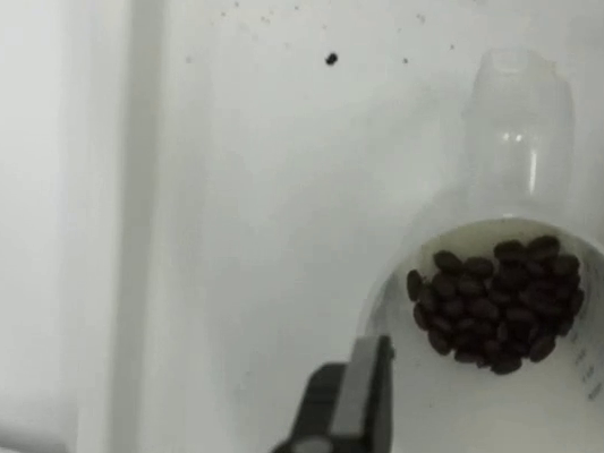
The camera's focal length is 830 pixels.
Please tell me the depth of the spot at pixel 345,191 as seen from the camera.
31 centimeters
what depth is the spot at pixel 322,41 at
30 centimeters
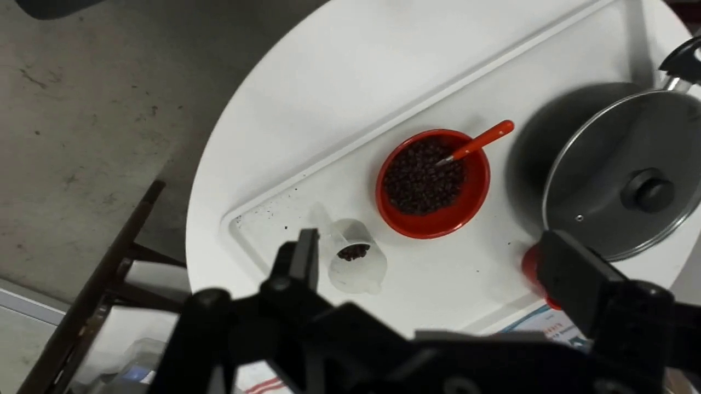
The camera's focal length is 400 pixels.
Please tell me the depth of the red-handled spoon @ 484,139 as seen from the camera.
51 centimeters
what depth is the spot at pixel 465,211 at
58 centimeters
